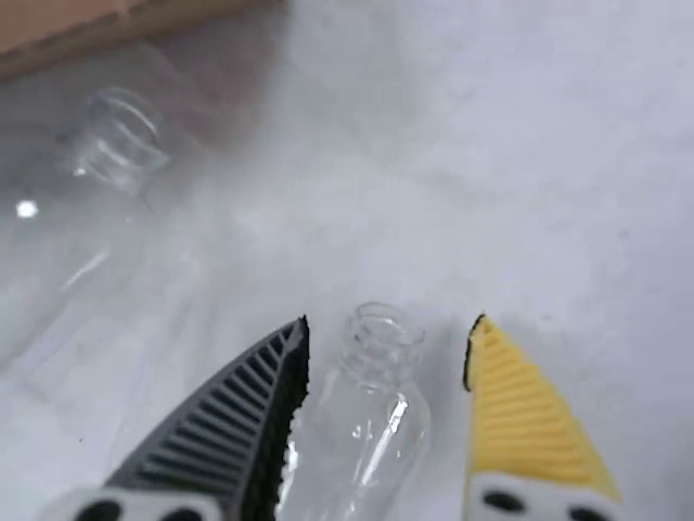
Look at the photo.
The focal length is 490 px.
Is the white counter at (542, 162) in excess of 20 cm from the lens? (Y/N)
N
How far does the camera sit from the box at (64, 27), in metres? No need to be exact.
0.07 m
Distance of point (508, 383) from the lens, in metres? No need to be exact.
0.10 m
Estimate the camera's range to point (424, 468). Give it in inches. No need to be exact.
7 in
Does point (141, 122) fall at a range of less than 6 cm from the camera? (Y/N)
N
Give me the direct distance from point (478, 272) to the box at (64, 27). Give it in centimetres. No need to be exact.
11 cm
